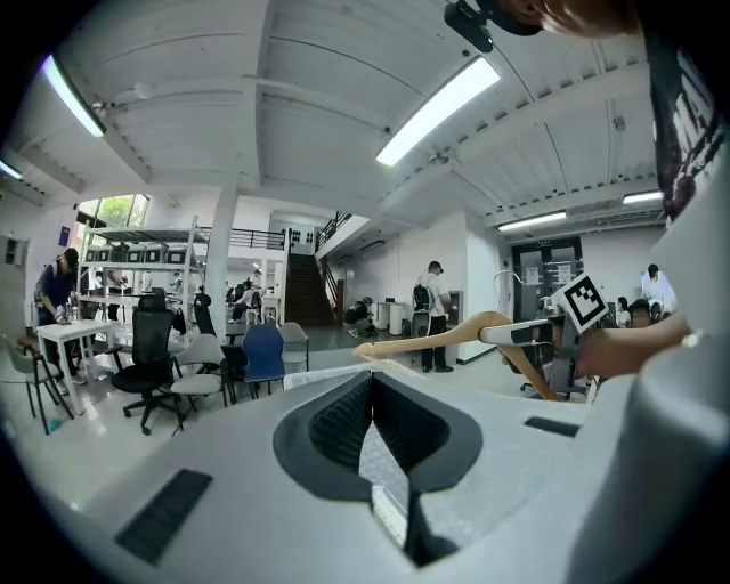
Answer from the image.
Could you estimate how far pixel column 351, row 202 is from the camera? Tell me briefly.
It's 266 centimetres away.
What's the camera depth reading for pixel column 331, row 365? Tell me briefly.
Its depth is about 249 centimetres.
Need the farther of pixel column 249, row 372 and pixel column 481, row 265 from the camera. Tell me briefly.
That would be pixel column 481, row 265.
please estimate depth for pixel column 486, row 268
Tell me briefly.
296 centimetres, roughly.
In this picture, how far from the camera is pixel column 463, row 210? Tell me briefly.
Roughly 268 centimetres.
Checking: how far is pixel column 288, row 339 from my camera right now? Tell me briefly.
Looks like 196 centimetres.
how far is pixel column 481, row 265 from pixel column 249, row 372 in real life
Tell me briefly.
It comes to 382 centimetres.
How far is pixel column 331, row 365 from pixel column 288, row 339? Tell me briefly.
88 centimetres
